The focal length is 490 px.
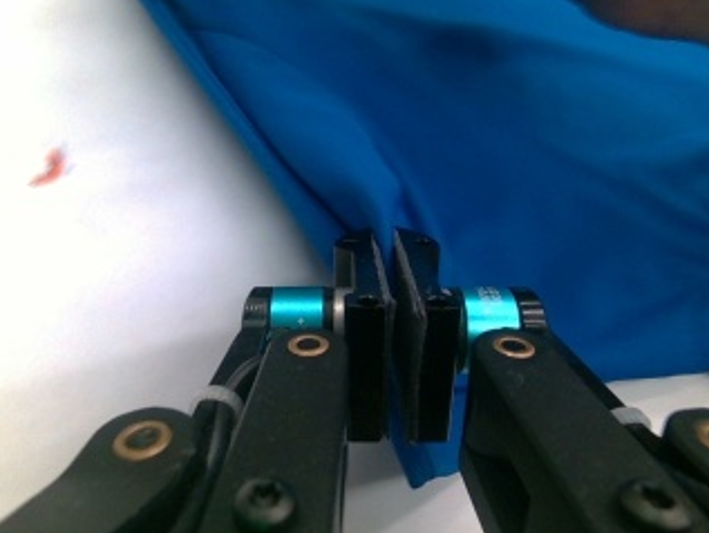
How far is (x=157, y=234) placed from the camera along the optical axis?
0.127 meters

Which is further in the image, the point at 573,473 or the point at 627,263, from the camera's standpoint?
the point at 627,263

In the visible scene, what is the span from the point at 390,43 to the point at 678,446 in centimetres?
13.7

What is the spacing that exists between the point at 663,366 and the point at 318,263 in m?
0.098

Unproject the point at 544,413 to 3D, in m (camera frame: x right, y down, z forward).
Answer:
(0.024, 0.018, 0.061)

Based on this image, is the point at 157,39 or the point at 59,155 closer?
the point at 59,155

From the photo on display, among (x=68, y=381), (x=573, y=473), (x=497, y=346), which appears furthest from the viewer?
(x=68, y=381)

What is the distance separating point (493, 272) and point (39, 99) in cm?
13.9

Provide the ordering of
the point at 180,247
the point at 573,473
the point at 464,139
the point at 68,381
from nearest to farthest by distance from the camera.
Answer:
the point at 573,473 < the point at 68,381 < the point at 180,247 < the point at 464,139

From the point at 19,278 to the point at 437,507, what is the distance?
11.0 cm

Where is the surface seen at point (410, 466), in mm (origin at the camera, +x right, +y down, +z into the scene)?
(12, 42, 103)

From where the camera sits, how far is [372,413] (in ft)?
0.283

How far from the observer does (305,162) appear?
12.4cm

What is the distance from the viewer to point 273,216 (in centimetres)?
13.4

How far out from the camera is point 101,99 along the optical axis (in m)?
0.144

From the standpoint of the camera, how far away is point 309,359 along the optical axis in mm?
71

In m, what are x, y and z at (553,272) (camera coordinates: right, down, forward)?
(0.056, 0.002, 0.137)

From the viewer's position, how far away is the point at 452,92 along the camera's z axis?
159 mm

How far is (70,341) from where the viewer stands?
10.9 cm

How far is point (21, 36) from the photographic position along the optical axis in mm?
148

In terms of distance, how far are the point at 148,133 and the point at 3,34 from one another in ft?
0.194

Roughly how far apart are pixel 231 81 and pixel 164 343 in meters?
0.077
